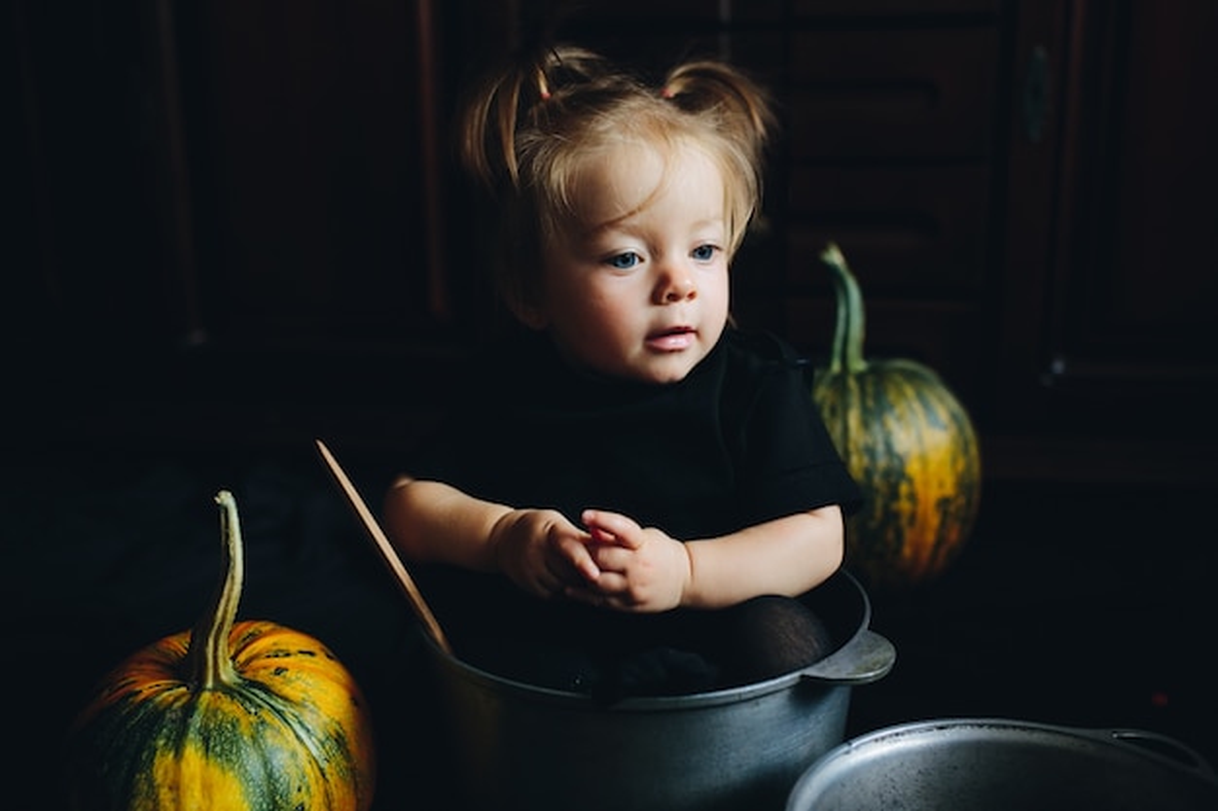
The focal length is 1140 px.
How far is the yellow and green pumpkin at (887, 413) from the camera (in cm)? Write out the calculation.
Edge pixels: (837, 244), (909, 584)
True span ≈ 35.8 cm
Span in the image = √((909 - 837)² + (584 - 244)²) = 348 px
Distance from the camera = focal length · true span / span in the image = 1140 · 35.8 / 348 = 117.3 cm
